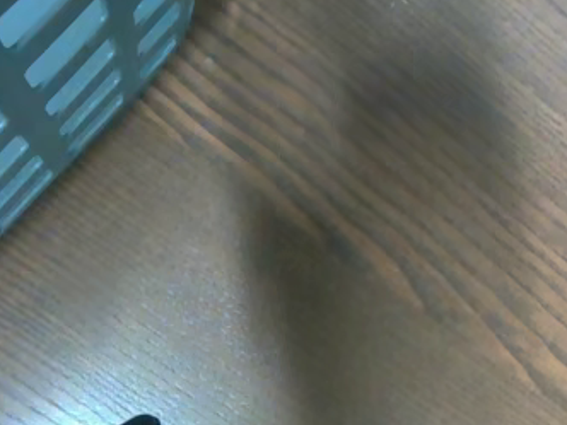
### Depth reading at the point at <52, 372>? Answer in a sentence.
Its depth is about 245 millimetres.

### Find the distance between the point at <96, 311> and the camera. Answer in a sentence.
I'd estimate 252 millimetres.

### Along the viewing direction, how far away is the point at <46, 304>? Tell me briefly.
251 millimetres or so.

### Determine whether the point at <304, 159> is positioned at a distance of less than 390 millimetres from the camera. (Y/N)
Y

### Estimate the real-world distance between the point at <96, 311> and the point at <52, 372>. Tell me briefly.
Roughly 29 millimetres in a straight line.

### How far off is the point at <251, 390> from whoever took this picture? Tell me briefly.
Roughly 251 millimetres.

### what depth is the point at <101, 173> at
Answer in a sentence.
It's 265 millimetres away.

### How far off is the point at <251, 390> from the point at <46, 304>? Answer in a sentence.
I'd say 92 millimetres.

